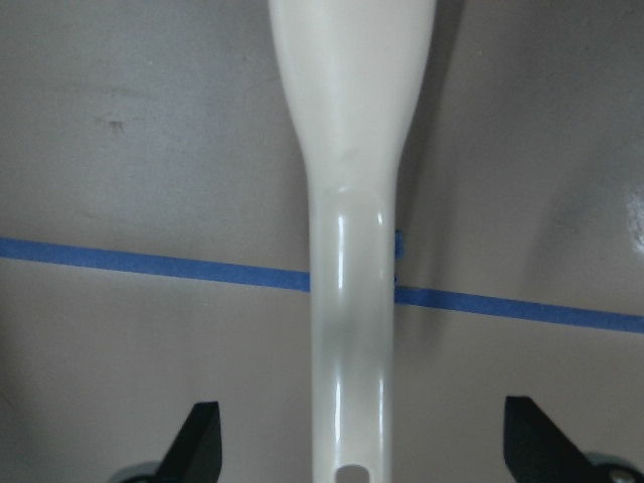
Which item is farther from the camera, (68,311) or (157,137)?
(68,311)

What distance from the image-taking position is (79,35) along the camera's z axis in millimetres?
155

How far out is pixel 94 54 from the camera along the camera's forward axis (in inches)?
6.22

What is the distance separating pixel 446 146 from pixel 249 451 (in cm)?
19.7

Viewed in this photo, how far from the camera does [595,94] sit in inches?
6.63

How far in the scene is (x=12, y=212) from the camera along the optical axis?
18.7 centimetres

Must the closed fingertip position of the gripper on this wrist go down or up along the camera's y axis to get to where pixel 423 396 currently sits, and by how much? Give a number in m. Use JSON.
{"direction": "down", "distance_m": 0.023}

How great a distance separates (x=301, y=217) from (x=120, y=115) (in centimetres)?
7.7

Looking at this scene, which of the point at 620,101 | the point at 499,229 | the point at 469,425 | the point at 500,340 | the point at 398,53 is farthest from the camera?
the point at 469,425

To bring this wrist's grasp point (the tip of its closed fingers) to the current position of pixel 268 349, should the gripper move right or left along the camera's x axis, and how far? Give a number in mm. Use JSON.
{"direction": "left", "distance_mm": 39}

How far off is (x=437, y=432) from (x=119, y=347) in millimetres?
174

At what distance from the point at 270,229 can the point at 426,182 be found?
0.215 ft

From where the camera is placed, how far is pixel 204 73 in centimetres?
16.1

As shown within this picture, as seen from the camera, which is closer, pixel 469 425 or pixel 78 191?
pixel 78 191

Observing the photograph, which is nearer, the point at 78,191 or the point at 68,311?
the point at 78,191

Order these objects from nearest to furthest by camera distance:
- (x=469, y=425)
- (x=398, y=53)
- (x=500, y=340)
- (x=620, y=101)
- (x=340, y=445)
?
(x=398, y=53)
(x=340, y=445)
(x=620, y=101)
(x=500, y=340)
(x=469, y=425)

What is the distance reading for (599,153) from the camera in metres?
0.18

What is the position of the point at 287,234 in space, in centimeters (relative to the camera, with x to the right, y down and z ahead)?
(-1.5, -0.3, 19.4)

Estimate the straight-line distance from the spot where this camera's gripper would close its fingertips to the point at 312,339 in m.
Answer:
0.03

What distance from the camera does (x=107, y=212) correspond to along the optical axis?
0.19 meters

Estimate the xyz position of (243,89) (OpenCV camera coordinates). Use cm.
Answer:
(-2.8, -5.4, 16.4)

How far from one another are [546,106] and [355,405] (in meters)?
0.13

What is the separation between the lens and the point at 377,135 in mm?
121

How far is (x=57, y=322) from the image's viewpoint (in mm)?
215

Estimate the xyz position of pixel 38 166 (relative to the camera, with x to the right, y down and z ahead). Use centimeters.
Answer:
(-10.8, -2.9, 17.7)

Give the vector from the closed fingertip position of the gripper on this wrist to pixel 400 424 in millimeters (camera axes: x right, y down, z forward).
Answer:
(30, 42, 96)

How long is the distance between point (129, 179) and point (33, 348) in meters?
0.11
